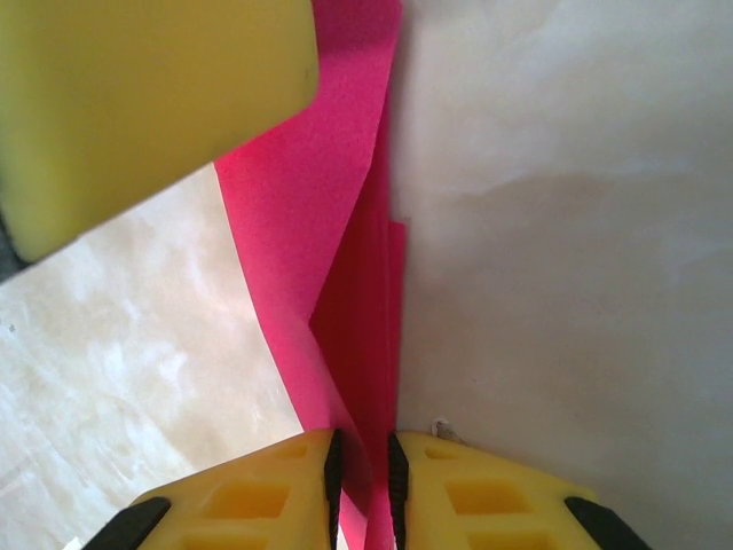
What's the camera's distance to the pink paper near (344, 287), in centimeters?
It's roughly 8.5 centimeters from the lens.
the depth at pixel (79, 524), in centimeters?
Close to 18.9 centimeters.
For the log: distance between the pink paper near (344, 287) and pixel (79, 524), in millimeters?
About 187 millimeters apart.
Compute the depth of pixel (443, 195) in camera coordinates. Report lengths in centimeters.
It's 7.4 centimeters away.
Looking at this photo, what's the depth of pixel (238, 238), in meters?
I'd estimate 0.096 meters.
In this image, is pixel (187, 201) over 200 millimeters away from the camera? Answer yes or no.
no
